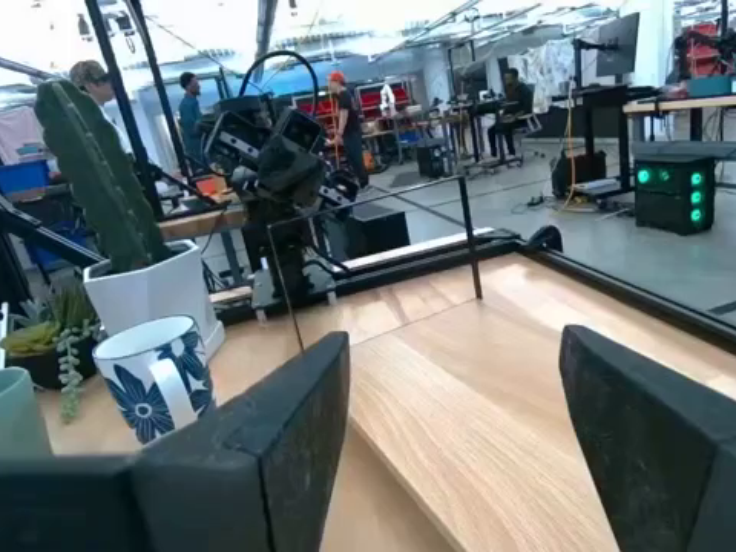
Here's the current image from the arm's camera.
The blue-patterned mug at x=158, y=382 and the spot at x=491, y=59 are 5.81 meters apart.
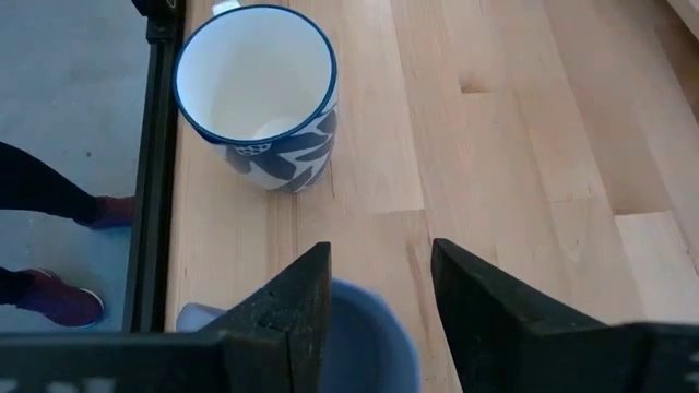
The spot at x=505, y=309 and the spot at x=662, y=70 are 0.37 meters apart.
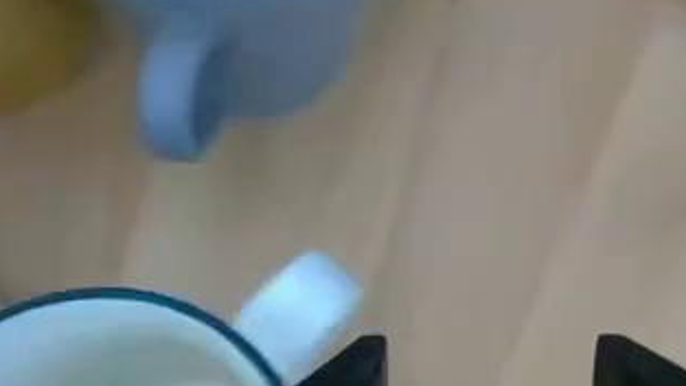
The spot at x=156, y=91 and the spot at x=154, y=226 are 0.08 meters apart.
